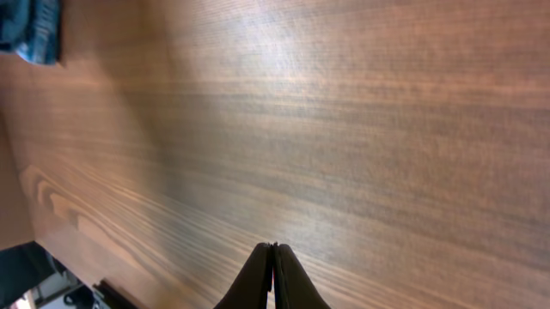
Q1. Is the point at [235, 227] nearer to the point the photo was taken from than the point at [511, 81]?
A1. No

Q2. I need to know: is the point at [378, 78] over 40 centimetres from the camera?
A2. No

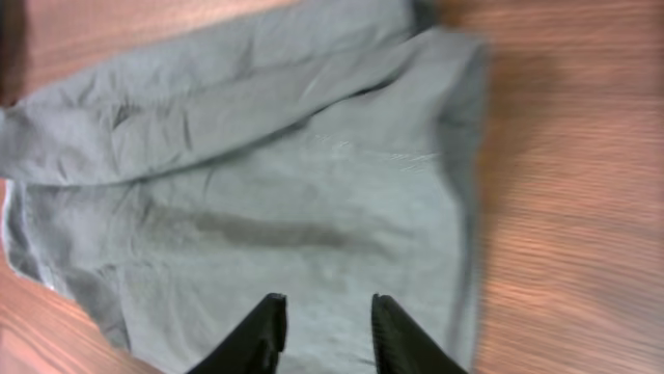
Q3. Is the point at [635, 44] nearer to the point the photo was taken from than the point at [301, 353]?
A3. Yes

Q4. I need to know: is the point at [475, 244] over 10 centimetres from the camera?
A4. Yes

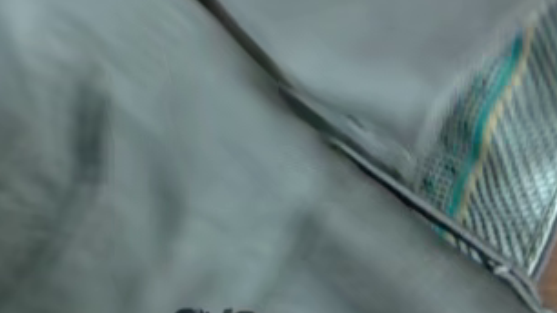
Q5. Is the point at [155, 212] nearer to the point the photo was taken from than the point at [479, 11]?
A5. No

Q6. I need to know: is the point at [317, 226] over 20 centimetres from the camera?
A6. No

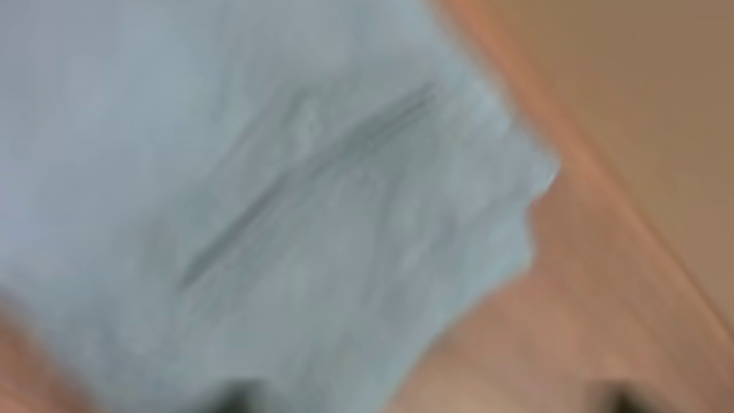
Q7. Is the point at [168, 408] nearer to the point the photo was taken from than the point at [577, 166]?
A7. Yes

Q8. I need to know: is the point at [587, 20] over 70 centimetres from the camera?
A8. No

